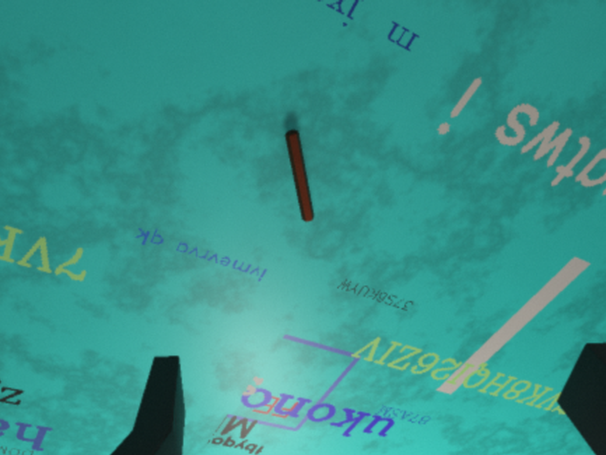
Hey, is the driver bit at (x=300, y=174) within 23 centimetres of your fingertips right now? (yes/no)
Yes.
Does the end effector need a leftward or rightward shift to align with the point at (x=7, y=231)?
left
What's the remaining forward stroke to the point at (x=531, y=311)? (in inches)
Roughly 5.4 inches.
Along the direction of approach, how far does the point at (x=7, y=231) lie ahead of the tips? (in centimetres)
Roughly 11.4 centimetres.
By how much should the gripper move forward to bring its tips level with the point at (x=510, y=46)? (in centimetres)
12.4 centimetres forward.
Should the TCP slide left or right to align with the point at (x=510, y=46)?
Confirmed: right.
